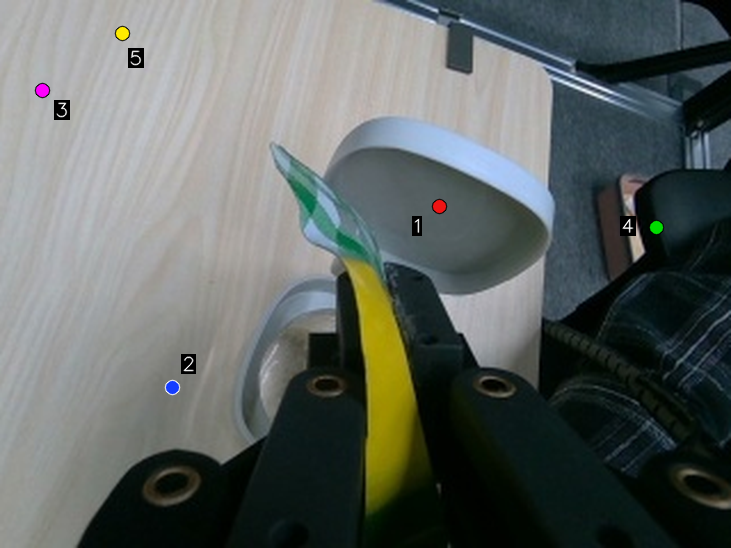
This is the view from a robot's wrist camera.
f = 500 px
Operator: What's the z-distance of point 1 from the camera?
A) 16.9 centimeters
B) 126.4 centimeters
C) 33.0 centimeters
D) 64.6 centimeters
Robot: A) 16.9 centimeters
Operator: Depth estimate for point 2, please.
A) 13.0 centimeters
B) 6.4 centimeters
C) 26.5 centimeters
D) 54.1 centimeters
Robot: C) 26.5 centimeters
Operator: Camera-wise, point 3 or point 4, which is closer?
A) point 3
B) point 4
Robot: A) point 3
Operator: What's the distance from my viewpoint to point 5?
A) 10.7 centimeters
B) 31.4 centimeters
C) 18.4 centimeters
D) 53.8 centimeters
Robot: B) 31.4 centimeters
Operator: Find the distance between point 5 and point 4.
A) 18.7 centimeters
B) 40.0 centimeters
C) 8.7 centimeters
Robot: B) 40.0 centimeters
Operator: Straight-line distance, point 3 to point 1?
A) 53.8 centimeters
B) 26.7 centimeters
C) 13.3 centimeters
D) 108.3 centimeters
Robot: B) 26.7 centimeters
